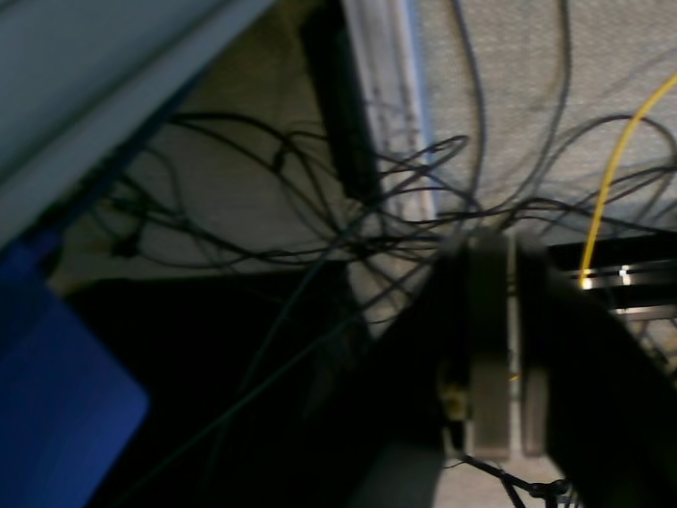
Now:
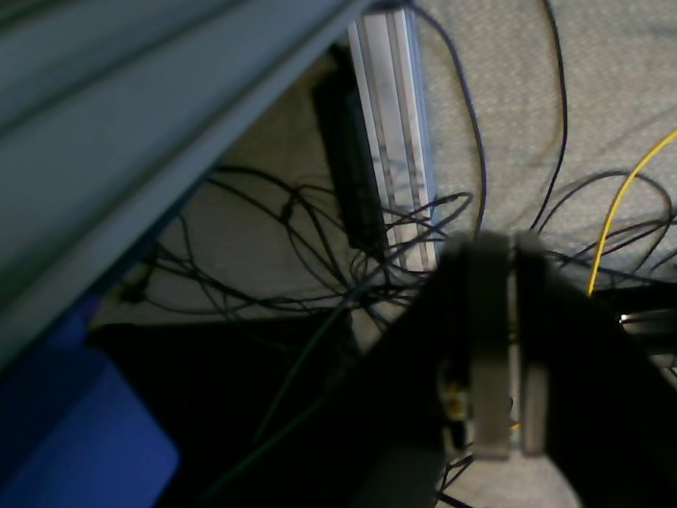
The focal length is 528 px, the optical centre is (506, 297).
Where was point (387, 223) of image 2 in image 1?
[382, 171]
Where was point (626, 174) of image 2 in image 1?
[630, 118]
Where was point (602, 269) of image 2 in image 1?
[604, 219]
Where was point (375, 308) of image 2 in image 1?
[373, 260]
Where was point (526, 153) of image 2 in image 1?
[527, 96]
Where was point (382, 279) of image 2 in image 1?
[379, 230]
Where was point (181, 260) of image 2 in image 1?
[172, 212]
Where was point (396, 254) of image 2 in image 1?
[392, 203]
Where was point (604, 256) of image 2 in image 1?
[606, 205]
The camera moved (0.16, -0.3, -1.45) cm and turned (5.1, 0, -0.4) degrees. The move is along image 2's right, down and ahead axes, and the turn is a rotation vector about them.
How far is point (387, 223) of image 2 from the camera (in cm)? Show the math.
In image 1: (382, 171)
Lens distortion: small
Corrected for the turn = (382, 171) rotated by (-5.1, 0, 0.4) degrees = (385, 219)
Shift in y = 219 - 223 = -4 px, too small to triangulate
Depth by eye ~ 70.3 cm
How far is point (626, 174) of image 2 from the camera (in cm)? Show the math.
In image 1: (630, 118)
Lens distortion: small
Corrected for the turn = (630, 118) rotated by (-5.1, 0, 0.4) degrees = (628, 170)
Shift in y = 170 - 174 = -4 px, too small to triangulate
Depth by eye ~ 71.2 cm
